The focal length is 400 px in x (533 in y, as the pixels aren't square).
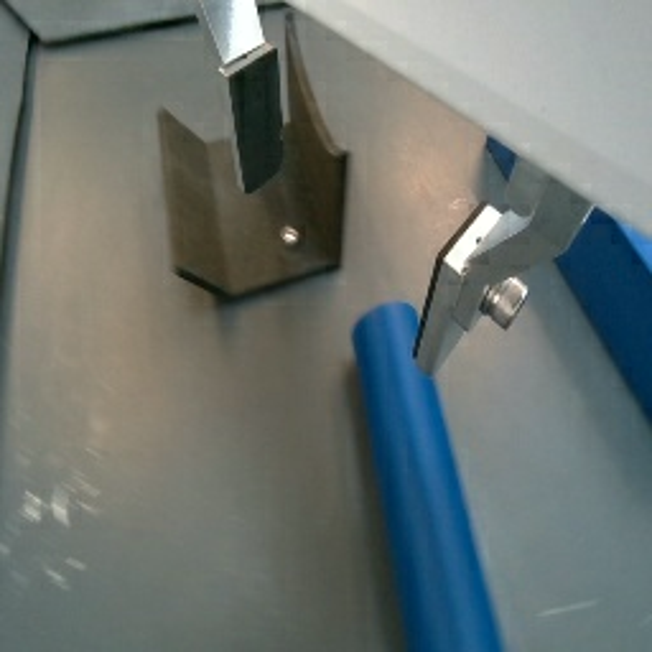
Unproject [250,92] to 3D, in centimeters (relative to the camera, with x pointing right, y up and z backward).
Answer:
(-2.5, 6.3, -14.4)

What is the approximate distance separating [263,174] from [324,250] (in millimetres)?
110

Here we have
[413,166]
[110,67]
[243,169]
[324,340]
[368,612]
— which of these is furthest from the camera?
[110,67]

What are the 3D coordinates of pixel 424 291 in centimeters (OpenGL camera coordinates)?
(7.2, 1.7, -27.0)

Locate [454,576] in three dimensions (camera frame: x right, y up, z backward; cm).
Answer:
(5.5, -7.7, -16.1)

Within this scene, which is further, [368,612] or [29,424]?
[29,424]

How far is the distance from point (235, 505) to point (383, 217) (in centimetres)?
18.3

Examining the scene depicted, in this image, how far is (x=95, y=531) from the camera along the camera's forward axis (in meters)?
0.206

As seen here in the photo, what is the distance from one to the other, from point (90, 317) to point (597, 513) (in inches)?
12.36

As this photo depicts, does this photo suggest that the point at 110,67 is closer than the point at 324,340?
No

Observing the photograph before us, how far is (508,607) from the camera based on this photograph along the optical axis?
19.3 cm

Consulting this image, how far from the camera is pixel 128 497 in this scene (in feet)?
0.698

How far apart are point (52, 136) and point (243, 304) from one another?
8.57 inches

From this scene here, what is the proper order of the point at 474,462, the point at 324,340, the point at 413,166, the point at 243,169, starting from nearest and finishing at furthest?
the point at 243,169 < the point at 474,462 < the point at 324,340 < the point at 413,166

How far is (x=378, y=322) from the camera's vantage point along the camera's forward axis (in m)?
0.212

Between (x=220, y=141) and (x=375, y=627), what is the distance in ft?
0.915

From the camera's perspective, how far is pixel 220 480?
0.217 meters

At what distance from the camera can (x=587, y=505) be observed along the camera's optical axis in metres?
0.213

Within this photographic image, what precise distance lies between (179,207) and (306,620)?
0.637 ft

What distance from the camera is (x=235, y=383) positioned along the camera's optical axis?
9.48 inches

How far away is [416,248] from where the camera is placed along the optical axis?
0.286 m

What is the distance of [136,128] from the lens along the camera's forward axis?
0.337 metres

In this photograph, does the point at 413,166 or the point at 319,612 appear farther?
the point at 413,166
